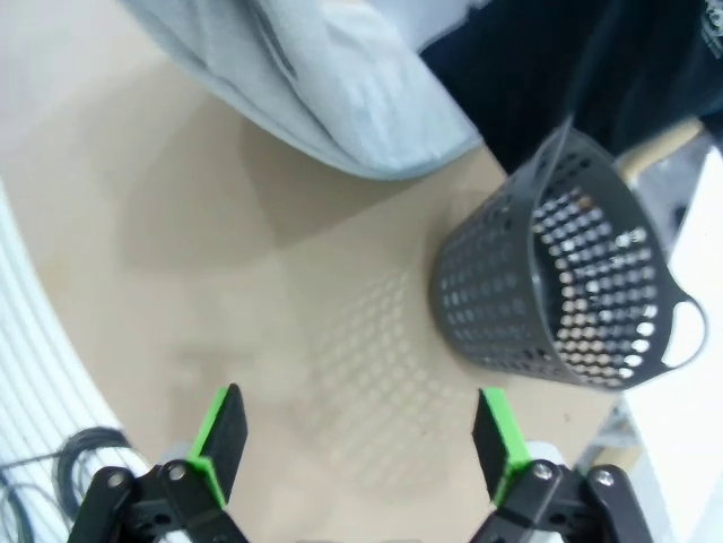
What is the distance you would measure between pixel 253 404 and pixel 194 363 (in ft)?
0.235

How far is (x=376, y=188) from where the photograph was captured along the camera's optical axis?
1.589 feet

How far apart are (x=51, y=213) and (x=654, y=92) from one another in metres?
0.725

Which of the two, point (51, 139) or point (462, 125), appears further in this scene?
point (462, 125)

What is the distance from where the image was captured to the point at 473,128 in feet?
1.842

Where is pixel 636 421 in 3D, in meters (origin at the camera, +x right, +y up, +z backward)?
(0.495, -0.253, -0.589)

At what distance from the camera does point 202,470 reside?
3.51 inches

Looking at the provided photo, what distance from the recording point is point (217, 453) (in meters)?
0.098

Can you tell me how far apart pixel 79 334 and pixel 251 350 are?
0.182m

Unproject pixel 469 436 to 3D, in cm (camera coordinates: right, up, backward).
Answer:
(13.1, -19.0, -46.4)

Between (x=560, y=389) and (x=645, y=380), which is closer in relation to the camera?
(x=645, y=380)

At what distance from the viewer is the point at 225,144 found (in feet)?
1.418

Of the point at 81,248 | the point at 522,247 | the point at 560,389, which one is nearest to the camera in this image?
the point at 522,247

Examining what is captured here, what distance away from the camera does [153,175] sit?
1.304 feet

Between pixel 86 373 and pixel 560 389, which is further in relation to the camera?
pixel 560 389

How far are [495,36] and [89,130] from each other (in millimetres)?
526

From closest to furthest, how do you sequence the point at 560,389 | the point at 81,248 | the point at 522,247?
the point at 522,247 < the point at 81,248 < the point at 560,389

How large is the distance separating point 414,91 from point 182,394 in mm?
487

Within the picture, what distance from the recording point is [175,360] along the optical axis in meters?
0.372

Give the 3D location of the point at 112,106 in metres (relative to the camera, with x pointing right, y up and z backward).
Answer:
(-0.297, 0.206, -0.393)

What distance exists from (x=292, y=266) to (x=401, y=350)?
153 mm

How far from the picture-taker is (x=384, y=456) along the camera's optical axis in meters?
0.424

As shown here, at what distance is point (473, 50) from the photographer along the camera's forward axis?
1.639 feet
